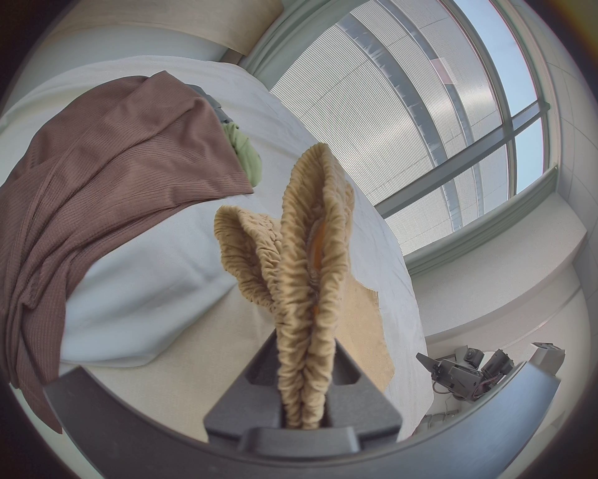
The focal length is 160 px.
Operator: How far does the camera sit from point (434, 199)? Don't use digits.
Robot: one thousand two hundred three millimetres
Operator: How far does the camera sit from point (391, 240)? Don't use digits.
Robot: one thousand one hundred sixty-four millimetres
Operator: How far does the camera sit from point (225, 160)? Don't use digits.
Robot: one hundred ninety-five millimetres
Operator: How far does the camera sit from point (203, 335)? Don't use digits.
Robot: one hundred thirty millimetres
